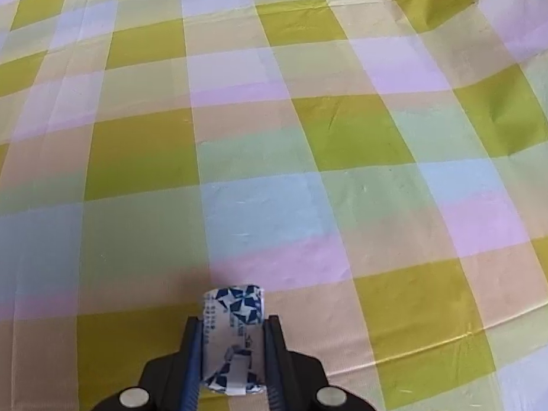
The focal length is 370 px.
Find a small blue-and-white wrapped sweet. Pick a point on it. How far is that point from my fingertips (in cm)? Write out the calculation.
Where the fingertips would meet: at (237, 340), depth ≈ 12.9 cm
Small blue-and-white wrapped sweet: at (235, 347), depth ≈ 11.2 cm
Ahead = object depth − fingertip depth = 11.2 − 12.9 = -1.7 cm
Right of the fingertips ≈ -0.1 cm
Down from the fingertips ≈ -0.2 cm
Distance = √(ahead² + right² + down²) = √((-1.7)² + (-0.1)² + (-0.2)²) = 1.7 cm
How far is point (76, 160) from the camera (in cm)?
17.7
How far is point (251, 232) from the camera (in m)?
0.155
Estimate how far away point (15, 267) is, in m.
0.146
